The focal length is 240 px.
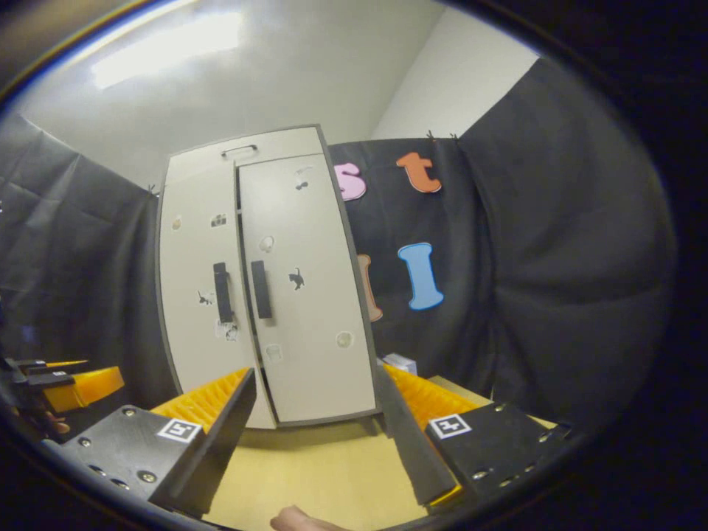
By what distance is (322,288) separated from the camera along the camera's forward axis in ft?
1.794

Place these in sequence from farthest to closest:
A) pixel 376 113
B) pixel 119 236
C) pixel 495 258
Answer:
pixel 376 113 > pixel 495 258 > pixel 119 236

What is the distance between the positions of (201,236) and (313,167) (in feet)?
1.256

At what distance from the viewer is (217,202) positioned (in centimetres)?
54.7

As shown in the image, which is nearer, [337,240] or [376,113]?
[337,240]

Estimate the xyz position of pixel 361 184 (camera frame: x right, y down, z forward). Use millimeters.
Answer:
(50, -451, 1099)

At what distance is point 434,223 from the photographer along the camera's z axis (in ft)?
3.579

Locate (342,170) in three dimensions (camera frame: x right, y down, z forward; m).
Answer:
(-0.041, -0.542, 1.107)

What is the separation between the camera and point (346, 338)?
1.752 feet

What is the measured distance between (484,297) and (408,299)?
1.385ft

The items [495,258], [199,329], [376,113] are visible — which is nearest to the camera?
[199,329]

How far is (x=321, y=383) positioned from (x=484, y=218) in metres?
1.168

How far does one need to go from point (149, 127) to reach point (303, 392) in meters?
2.498

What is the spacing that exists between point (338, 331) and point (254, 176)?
0.536 m

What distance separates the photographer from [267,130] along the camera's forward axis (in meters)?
0.645

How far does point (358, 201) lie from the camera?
1.078 m

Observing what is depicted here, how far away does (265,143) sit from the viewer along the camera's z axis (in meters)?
0.629

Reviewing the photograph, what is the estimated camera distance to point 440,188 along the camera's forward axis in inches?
44.57

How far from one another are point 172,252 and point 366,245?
767 mm

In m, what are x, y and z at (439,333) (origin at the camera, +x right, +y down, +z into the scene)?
(0.401, 0.345, 0.995)

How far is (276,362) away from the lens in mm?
501

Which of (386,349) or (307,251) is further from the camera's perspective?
(386,349)

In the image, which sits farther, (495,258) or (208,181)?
(495,258)
